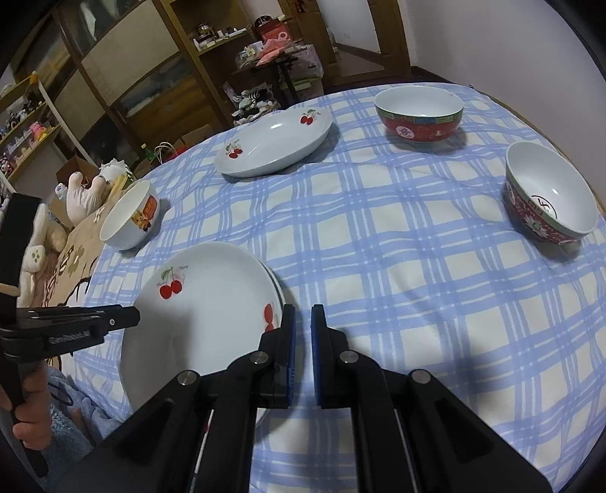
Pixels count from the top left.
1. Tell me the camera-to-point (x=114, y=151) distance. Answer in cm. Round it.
Approximately 131 centimetres
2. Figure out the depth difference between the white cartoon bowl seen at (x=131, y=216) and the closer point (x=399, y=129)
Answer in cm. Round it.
Approximately 7 centimetres
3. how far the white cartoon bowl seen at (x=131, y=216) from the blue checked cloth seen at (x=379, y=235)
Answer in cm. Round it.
Approximately 34 centimetres
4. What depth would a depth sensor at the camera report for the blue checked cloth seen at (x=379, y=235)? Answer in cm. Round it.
Approximately 18 centimetres
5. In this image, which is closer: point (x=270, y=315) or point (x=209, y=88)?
Point (x=270, y=315)
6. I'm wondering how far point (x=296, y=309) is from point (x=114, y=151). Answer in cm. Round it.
Approximately 209 centimetres
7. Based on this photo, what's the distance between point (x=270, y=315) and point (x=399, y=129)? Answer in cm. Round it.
Approximately 23 centimetres
